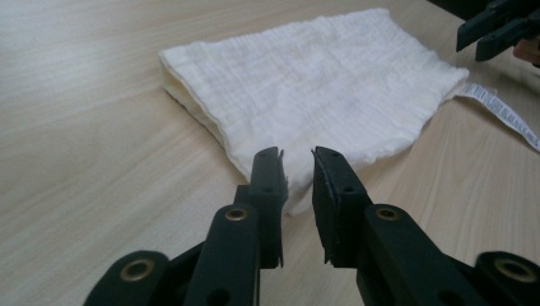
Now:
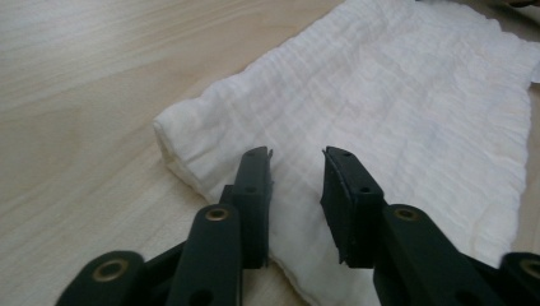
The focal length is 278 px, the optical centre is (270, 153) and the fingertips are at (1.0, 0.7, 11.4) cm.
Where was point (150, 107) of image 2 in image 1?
[156, 123]
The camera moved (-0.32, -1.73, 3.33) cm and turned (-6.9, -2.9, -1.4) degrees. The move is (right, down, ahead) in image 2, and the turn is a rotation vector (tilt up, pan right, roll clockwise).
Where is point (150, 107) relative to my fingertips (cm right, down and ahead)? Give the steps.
Same point in image 1: (156, 123)
Lens distortion: small
Without the rotation = (156, 123) rotated by (6.9, 2.9, 1.4) degrees = (171, 87)
Shift in x = 171 - 150 = 21 px
Pixels from centre = 171 - 270 = -99 px
Depth = (focal length * move right - pixels from centre * move ahead) / shift = (278 * (-0.32) - (-99) * 3.33) / 21 = (-88.96 - (-329.67)) / 21 = 240.71 / 21 = 11.5 cm
Right of the camera = (x - centre x) * depth / focal length = (150 - 270) * 11.5 / 278 = -5.0 cm
Down from the camera = (y - centre y) * depth / focal length = (107 - 153) * 11.5 / 278 = -1.9 cm
From the fingertips = (right, down, depth) - fingertips = (-5.0, -1.9, 11.5) - (1.0, 0.7, 11.4) = (-6.0, -2.6, 0.1) cm
Between the fingers? no
